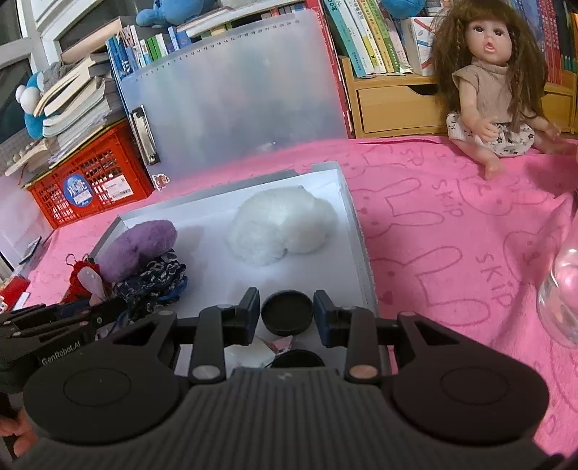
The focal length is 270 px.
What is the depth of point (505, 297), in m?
0.140
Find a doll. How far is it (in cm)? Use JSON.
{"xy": [490, 71], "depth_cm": 22.3}
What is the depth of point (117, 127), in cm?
36.6
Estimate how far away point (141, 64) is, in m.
0.324
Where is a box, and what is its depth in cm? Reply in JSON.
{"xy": [201, 216], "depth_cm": 30.9}
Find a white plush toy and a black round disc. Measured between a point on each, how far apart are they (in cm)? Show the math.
White plush toy: pixel (277, 222), depth ≈ 21.3 cm
Black round disc: pixel (288, 312), depth ≈ 15.1 cm
Gap across the image ≈ 5.4 cm
Depth gap = 21.3 − 15.1 = 6.2 cm
Distance = √(gap across the image² + depth gap²) = √(5.4² + 6.2²) = 8.2 cm
